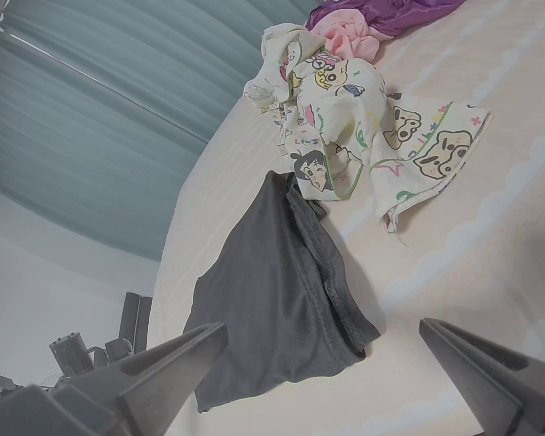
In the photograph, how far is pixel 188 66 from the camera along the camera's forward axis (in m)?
1.26

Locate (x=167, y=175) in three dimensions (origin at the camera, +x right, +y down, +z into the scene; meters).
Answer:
(-0.940, -0.364, 1.795)

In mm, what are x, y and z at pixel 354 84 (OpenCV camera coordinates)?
(68, -120, 158)

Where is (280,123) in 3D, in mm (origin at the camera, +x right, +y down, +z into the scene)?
(10, -169, 363)

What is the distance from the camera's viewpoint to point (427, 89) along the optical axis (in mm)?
155

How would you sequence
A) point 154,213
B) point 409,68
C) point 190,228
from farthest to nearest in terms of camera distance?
point 154,213
point 190,228
point 409,68

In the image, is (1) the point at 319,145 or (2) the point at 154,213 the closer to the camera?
(1) the point at 319,145

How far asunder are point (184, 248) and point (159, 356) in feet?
2.24

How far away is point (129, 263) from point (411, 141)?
2.81m

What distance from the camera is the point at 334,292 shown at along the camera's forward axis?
5.92 inches

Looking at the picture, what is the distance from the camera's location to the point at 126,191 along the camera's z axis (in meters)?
1.82

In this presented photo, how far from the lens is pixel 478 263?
84mm

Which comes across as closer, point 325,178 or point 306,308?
point 306,308

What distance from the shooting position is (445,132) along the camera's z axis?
0.416ft

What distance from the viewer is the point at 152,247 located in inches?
91.80

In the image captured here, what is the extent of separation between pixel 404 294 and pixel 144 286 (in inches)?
105.84

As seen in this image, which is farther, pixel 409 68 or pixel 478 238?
pixel 409 68

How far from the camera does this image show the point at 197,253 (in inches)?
21.01

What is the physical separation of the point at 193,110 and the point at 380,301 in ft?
5.68

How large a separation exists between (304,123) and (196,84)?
1.50m

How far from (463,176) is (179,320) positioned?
599 millimetres

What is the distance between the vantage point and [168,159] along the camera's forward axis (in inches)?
66.67

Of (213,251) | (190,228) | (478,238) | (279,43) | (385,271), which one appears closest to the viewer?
(478,238)
